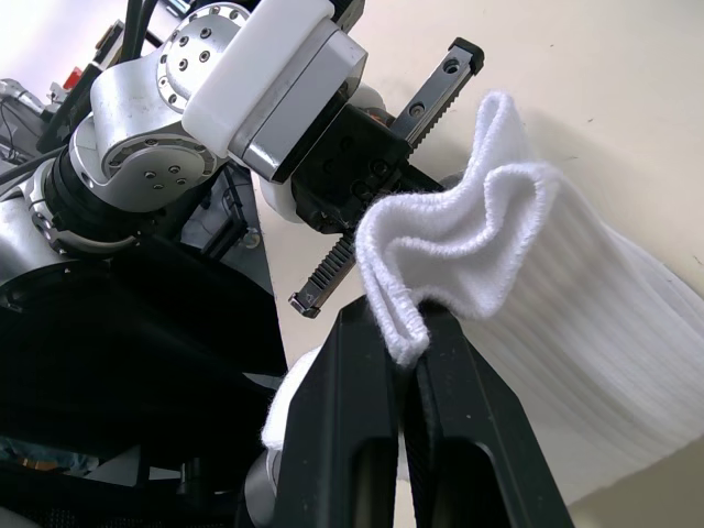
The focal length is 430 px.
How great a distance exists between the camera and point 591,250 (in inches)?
3.96

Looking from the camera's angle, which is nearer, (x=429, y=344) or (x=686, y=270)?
(x=429, y=344)

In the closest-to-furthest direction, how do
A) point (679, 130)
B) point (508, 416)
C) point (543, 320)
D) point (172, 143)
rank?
1. point (508, 416)
2. point (543, 320)
3. point (679, 130)
4. point (172, 143)

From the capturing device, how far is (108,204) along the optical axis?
229mm

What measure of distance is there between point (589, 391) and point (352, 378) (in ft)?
0.248

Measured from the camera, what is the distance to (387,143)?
0.474ft

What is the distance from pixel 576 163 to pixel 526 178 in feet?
0.352

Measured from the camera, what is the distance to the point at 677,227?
13.5 centimetres

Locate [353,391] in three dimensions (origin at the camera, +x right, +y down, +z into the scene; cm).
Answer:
(0.0, 1.8, 6.1)

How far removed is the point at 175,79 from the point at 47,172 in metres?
0.109

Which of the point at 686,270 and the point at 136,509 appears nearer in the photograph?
the point at 686,270

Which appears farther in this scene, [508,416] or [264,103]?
[264,103]

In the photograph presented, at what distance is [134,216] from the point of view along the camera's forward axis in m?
0.245

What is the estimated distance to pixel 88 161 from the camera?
0.686 ft

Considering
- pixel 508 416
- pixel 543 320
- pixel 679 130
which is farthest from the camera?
pixel 679 130

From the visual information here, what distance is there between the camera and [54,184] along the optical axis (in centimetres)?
23.2

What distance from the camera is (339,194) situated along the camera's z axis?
0.148 m

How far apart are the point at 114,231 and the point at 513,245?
9.18 inches

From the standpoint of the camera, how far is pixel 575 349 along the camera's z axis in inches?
4.16

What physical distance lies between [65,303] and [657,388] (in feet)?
1.007

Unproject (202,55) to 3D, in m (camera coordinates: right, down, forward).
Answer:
(-0.064, -0.089, 0.187)

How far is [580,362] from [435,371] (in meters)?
0.062

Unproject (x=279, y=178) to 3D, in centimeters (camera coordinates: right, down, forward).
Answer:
(-2.1, -2.4, 12.8)
